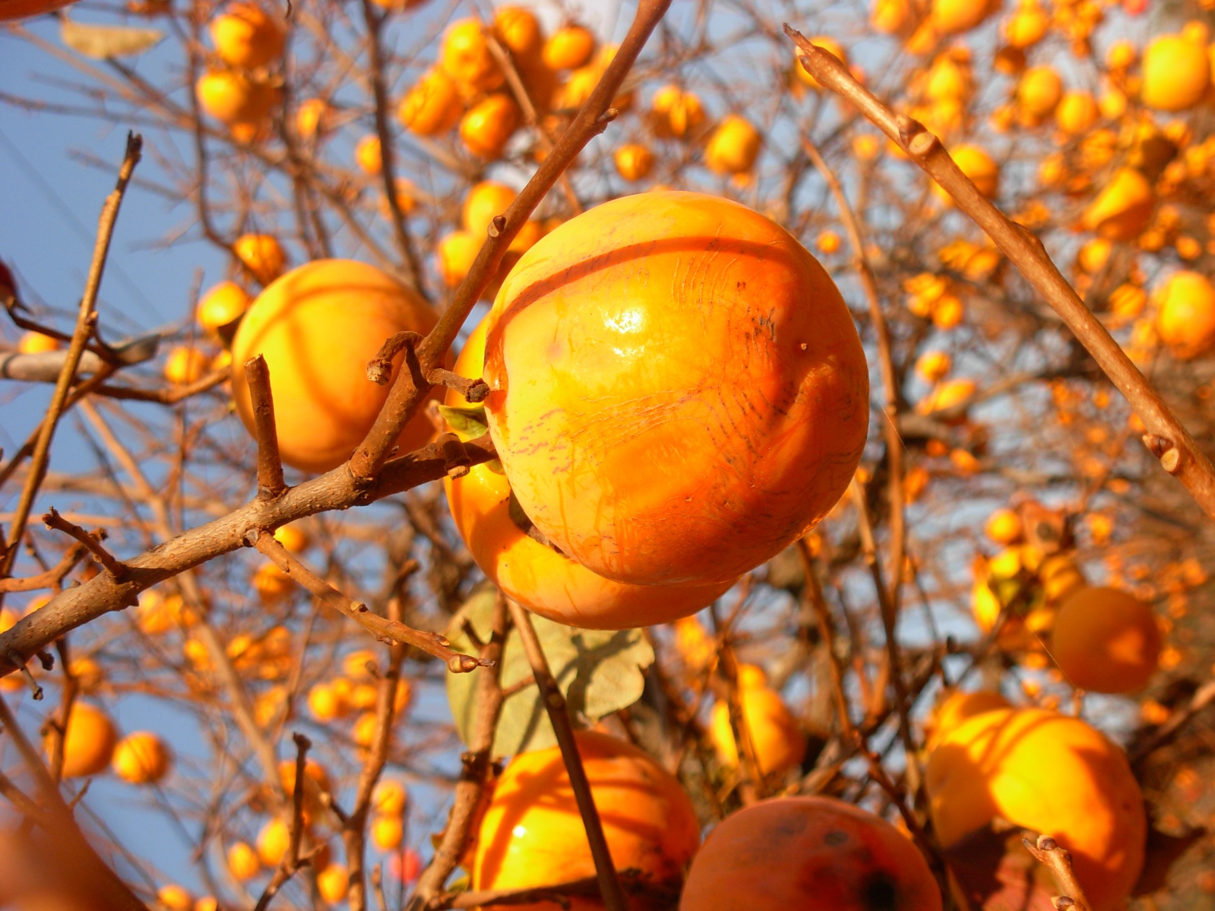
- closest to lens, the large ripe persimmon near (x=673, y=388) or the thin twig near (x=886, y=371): the large ripe persimmon
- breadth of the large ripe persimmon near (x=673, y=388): 2.7 inches
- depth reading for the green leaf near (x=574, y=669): 13.6 inches
